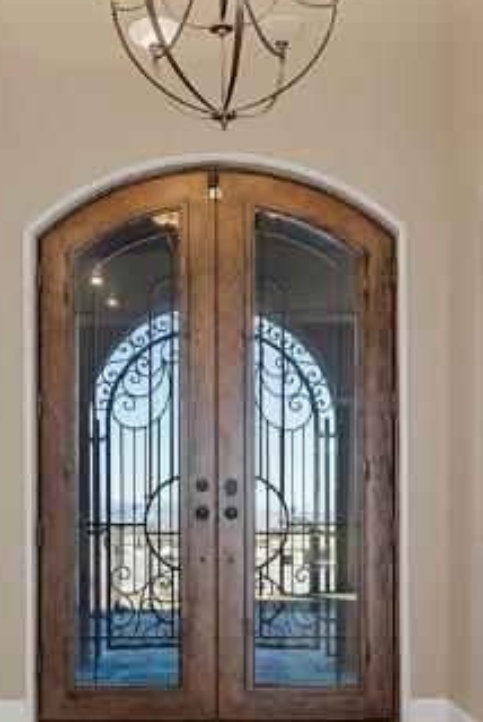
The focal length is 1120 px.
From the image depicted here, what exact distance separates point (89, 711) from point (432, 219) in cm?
286

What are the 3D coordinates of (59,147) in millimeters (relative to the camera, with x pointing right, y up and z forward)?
(-862, 991, 5443)

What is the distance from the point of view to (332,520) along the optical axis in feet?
17.5

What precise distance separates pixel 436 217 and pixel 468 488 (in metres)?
1.35

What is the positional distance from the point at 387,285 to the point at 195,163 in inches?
42.7

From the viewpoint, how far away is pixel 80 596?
5.25 m

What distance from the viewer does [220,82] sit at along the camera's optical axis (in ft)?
18.1

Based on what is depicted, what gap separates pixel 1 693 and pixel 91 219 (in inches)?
90.7

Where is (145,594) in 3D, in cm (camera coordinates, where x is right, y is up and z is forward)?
(-46, -112, 526)

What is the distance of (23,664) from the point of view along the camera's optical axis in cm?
514

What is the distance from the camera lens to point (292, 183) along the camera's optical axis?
5531mm

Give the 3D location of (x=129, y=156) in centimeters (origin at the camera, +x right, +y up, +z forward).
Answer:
(-53, 95, 544)

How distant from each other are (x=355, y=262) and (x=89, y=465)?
63.6 inches

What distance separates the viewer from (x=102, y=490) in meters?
5.30

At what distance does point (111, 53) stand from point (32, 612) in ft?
8.78

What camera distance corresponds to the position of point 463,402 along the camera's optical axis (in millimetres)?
5037

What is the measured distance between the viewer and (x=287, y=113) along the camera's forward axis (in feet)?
18.0

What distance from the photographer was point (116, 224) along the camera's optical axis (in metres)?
5.47
